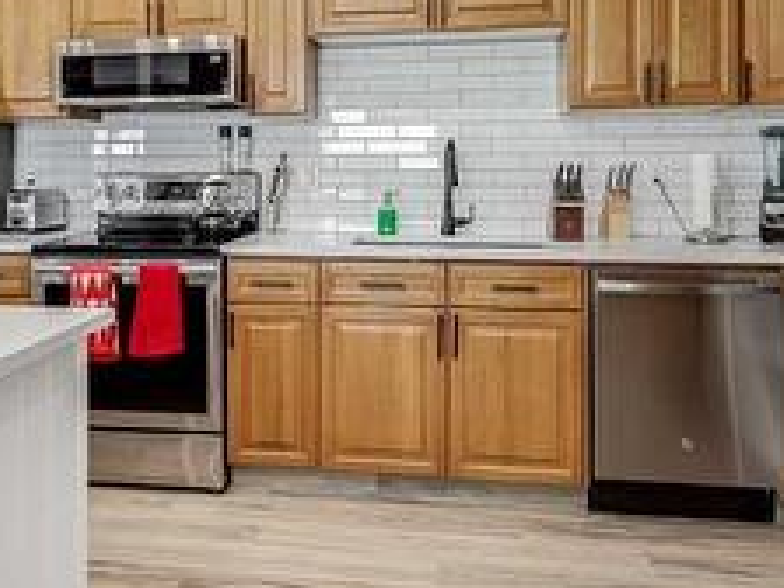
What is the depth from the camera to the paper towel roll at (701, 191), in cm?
350.8
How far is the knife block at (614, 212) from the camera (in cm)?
364.6
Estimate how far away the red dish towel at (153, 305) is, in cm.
334.4
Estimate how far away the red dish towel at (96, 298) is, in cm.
338.9
